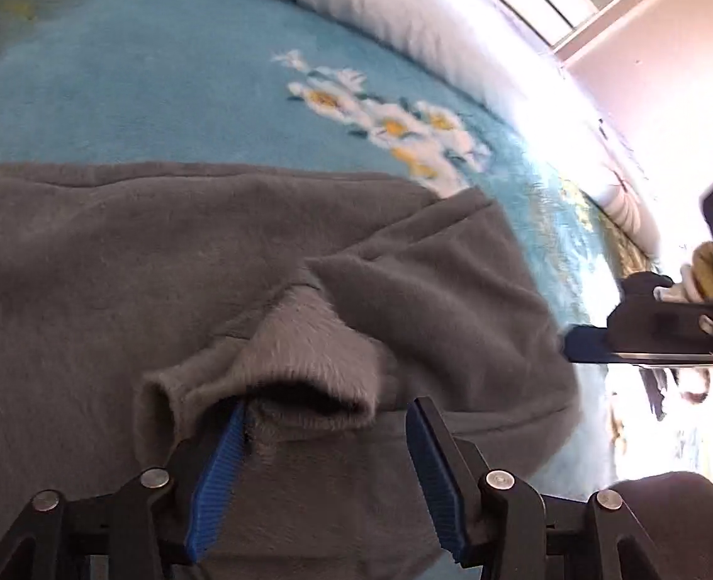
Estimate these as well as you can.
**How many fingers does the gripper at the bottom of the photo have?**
The gripper has two fingers.

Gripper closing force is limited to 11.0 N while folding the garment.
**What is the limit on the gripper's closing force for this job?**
11.0 N

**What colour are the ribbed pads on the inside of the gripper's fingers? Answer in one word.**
Blue

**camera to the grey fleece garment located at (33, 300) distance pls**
The distance from the camera to the grey fleece garment located at (33, 300) comes out to 112 millimeters.

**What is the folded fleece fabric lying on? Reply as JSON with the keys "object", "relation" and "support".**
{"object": "folded fleece fabric", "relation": "on", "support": "floral bedding"}

